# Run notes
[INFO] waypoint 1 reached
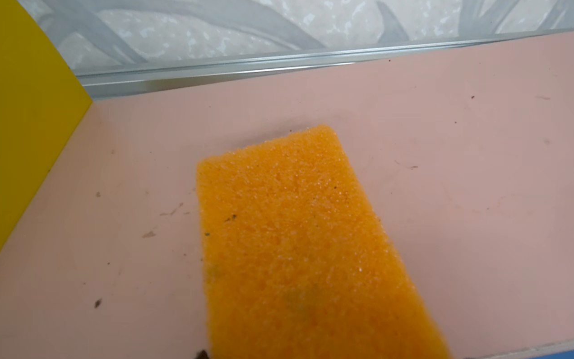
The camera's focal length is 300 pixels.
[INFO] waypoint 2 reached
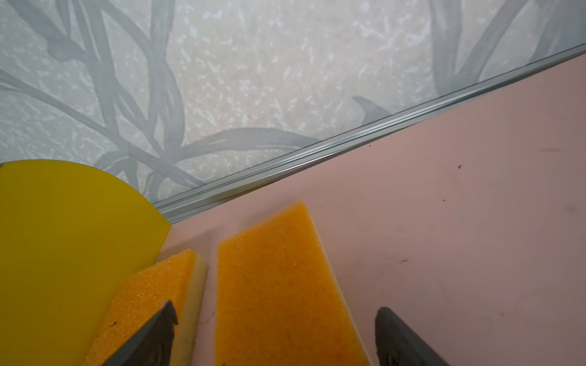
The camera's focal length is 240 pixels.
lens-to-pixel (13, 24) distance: 22.4 centimeters
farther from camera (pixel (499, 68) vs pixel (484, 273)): Pixel (499, 68)
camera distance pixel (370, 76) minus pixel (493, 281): 14.3 centimeters
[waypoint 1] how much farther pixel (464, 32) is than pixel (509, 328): 18.6 centimeters
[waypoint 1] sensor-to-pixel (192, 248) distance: 14.6 centimeters
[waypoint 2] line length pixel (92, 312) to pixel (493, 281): 23.9 centimeters
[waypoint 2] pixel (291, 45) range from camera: 23.7 centimeters
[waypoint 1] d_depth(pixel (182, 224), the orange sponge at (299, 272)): 4.8 centimeters
